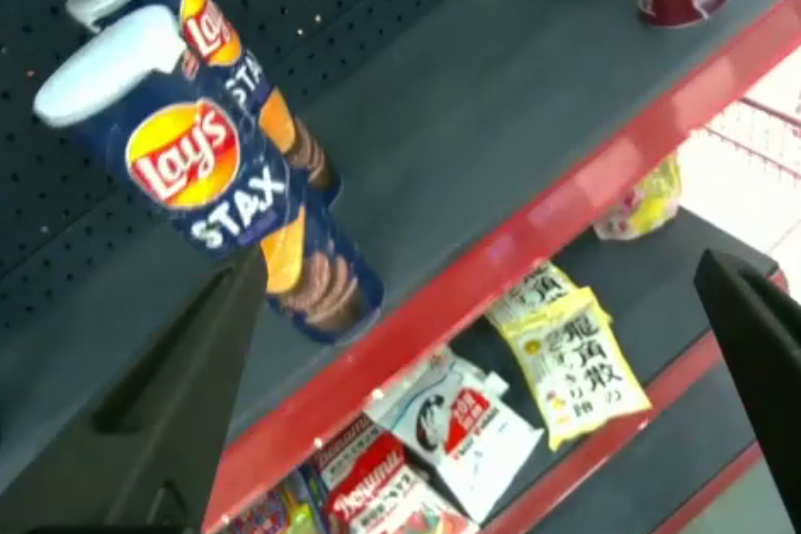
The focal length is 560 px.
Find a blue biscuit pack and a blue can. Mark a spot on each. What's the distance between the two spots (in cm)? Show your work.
Blue biscuit pack: pixel (140, 99), depth ≈ 22.2 cm
Blue can: pixel (215, 45), depth ≈ 34.9 cm
Gap in the image plane ≈ 8.1 cm
Depth gap = 34.9 - 22.2 = 12.7 cm
Total distance = √(gap in the image plane² + depth gap²) = √(8.1² + 12.7²) = 15.1 cm
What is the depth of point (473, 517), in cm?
69.2
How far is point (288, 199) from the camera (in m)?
0.29
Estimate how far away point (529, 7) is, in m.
0.51
